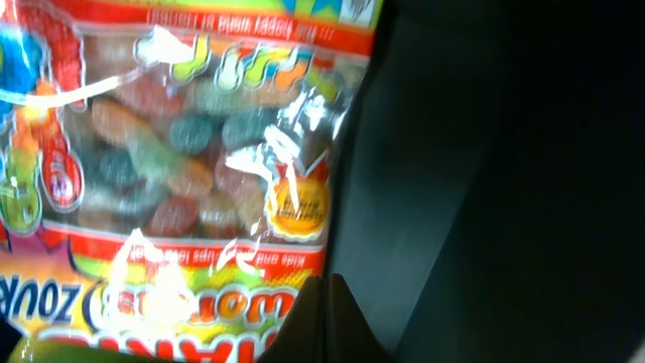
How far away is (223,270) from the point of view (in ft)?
0.369

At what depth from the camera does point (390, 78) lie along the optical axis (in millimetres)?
120

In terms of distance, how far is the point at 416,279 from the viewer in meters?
0.142

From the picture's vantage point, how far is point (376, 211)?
13.4 cm

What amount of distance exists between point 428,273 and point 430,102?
7.2 centimetres

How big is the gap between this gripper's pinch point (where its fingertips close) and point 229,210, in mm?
42

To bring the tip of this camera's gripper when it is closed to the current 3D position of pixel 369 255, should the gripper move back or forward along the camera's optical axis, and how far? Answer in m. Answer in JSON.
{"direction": "forward", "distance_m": 0.045}

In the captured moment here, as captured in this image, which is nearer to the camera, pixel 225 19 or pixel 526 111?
pixel 225 19

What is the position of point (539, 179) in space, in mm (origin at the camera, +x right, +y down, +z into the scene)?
(86, 0, 127)

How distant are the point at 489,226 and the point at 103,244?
0.144m

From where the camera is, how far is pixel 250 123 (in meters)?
0.105

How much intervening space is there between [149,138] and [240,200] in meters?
0.035

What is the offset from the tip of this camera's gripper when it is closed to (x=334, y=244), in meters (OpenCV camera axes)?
(0.006, -0.007, 0.044)

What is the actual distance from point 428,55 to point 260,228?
3.35 inches

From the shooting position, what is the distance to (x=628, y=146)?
122 millimetres

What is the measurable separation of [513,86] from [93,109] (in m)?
0.144

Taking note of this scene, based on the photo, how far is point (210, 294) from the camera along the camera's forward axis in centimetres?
11.3

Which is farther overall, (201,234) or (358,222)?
(358,222)

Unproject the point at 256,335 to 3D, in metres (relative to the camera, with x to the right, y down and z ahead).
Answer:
(-0.023, 0.057, 0.120)

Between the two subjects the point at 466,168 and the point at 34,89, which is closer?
the point at 34,89

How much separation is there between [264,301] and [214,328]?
20 mm

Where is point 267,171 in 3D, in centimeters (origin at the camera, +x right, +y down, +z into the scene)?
(-1.7, -0.3, 10.8)

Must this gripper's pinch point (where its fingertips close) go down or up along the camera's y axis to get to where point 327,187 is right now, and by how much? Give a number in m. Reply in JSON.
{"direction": "up", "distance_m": 0.032}

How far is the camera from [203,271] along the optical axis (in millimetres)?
112

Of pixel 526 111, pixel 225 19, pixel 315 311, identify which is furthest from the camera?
pixel 526 111

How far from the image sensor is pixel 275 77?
0.324 ft

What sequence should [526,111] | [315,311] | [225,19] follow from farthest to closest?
[526,111] > [225,19] > [315,311]
